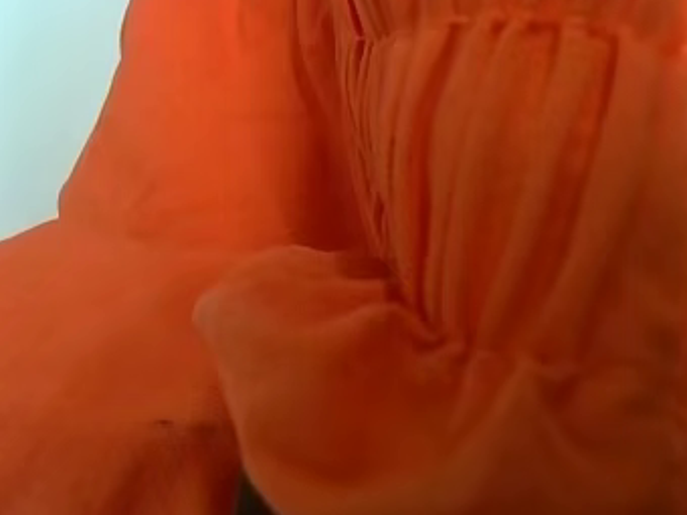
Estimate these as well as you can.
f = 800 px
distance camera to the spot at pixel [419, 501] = 6.7 cm
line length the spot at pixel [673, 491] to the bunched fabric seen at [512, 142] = 3.3 cm
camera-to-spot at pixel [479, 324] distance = 7.4 cm
